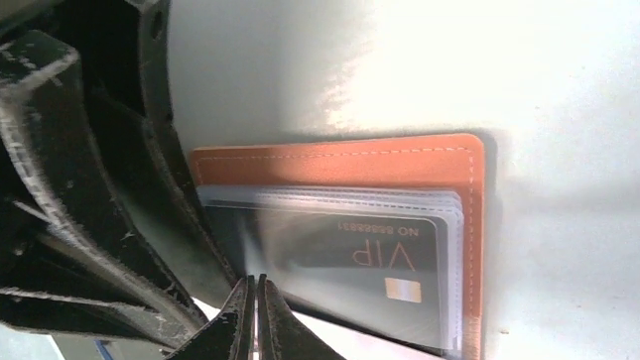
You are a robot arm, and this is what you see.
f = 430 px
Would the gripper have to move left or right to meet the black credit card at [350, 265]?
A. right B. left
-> A
